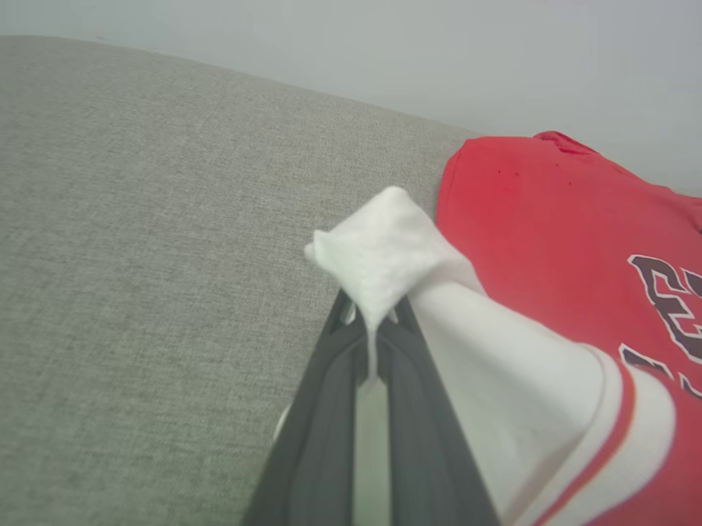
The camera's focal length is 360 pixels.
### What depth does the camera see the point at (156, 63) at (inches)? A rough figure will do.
approximately 12 inches

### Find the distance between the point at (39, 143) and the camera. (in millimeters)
approximately 198 millimeters

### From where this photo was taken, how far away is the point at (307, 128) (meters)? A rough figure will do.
approximately 0.26 meters

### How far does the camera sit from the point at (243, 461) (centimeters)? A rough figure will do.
approximately 12 centimeters

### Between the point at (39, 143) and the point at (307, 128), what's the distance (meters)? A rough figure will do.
approximately 0.15 meters

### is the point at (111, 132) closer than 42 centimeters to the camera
yes

